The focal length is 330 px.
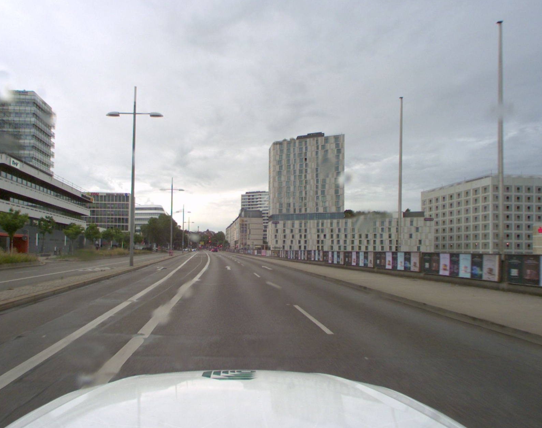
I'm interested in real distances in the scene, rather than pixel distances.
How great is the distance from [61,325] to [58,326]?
0.18 ft

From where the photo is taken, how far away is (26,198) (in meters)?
61.2

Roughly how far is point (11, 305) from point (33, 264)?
91.0ft

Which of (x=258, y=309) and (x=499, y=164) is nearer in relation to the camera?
(x=258, y=309)

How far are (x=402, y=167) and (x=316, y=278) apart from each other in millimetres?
7056

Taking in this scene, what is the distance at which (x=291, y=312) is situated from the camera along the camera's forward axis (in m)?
8.10

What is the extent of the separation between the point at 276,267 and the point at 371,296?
17.9 meters

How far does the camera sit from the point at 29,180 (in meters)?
63.4

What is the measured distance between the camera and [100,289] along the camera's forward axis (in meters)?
12.0

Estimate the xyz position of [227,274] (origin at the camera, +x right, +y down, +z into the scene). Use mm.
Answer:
(-2775, 3747, 20060)

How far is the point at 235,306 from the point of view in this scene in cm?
879

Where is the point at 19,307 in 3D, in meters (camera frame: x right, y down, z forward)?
(-7.01, 2.55, 8.13)

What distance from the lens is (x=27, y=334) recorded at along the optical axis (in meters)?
5.43

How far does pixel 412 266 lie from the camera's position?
52.1ft

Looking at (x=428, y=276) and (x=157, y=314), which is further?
(x=428, y=276)

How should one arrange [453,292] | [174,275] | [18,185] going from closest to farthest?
[453,292], [174,275], [18,185]

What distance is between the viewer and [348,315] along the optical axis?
787 cm

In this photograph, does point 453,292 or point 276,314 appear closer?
point 276,314

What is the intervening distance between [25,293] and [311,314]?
9.02m

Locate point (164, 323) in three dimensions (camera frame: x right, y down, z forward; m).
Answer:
(-2.25, 2.28, 6.53)

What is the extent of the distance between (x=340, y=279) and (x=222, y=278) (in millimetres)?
6128

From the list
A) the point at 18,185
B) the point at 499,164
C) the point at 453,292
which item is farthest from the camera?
the point at 18,185

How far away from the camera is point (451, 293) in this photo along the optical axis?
10849mm
